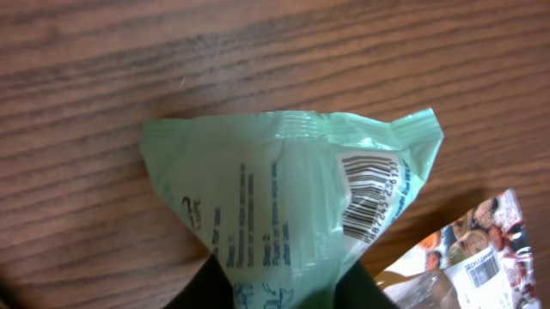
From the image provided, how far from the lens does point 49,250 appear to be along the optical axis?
0.124 metres

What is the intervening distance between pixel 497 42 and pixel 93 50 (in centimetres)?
23.9

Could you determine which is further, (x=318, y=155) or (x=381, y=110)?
(x=381, y=110)

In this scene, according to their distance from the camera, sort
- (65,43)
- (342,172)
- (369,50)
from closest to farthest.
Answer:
(342,172) < (65,43) < (369,50)

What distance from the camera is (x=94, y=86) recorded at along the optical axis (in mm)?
122

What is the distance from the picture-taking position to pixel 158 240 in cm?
13.7

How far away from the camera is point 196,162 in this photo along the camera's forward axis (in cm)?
10.0

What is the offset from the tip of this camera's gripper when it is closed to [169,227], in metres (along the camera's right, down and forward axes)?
(-0.052, 0.002, 0.042)

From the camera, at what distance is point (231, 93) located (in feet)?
0.456

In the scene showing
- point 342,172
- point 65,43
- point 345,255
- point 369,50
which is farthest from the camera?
point 369,50

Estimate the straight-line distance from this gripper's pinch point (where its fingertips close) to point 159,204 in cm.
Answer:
6.9

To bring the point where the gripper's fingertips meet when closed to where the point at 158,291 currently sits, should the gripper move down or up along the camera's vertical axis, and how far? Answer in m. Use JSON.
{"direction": "down", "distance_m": 0.035}

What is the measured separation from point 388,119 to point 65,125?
0.545 feet

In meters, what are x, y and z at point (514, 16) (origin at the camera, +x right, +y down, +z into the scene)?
(0.161, -0.094, 0.187)

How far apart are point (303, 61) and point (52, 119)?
0.392 feet

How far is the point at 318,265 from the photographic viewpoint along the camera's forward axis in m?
0.073

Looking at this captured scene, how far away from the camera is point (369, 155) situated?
0.104m

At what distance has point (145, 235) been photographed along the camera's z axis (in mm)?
135

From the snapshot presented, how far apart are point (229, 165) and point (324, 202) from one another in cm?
3.3

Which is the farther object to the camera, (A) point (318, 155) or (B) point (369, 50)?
(B) point (369, 50)

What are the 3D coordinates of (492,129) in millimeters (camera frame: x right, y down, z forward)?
(151, -18, 193)

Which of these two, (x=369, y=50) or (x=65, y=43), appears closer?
(x=65, y=43)

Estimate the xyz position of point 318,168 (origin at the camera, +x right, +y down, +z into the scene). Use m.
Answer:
(0.014, 0.004, 0.091)

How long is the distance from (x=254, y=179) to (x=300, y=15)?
0.102 meters

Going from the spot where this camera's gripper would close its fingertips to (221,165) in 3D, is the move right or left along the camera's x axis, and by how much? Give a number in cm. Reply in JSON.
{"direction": "left", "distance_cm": 1.7}

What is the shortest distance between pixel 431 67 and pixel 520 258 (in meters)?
0.133

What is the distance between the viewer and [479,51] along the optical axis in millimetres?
182
